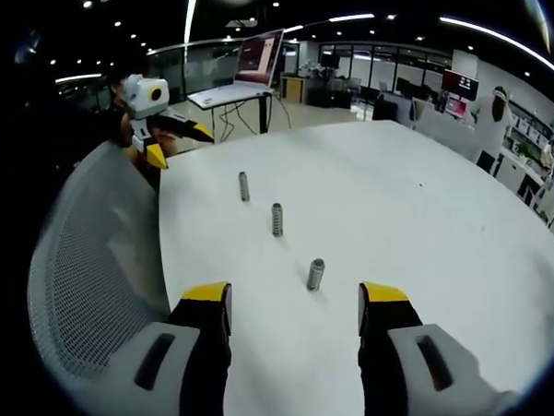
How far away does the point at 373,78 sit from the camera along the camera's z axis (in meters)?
3.882

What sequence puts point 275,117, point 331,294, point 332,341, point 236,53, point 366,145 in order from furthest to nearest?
point 236,53 → point 275,117 → point 366,145 → point 331,294 → point 332,341

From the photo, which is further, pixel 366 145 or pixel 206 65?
pixel 206 65

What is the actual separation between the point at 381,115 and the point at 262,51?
13.979 ft

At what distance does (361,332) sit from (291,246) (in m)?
0.216

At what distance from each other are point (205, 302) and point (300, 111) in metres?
4.485

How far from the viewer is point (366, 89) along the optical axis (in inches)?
160.48

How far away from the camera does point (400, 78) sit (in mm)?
3310

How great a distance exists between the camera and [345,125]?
790mm

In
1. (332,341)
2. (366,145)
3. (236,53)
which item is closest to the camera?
(332,341)

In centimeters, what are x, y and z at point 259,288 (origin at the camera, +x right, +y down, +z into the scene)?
(-2.3, 10.3, 23.7)

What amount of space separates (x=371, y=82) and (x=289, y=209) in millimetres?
5540

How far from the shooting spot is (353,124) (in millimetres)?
818

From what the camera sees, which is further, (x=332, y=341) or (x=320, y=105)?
(x=320, y=105)

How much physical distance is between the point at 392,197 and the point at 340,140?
0.335 m

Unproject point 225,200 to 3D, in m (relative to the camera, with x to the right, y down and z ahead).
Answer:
(-0.103, -0.014, 0.380)

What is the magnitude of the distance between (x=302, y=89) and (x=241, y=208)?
15.993ft

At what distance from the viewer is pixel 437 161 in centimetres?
54.4

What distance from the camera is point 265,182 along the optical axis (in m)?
0.427

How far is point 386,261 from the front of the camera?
0.255 meters

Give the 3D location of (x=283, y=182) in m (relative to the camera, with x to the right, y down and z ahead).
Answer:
(0.014, -0.057, 0.426)

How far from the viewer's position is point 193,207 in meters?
0.366

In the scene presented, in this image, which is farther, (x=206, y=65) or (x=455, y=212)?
(x=206, y=65)
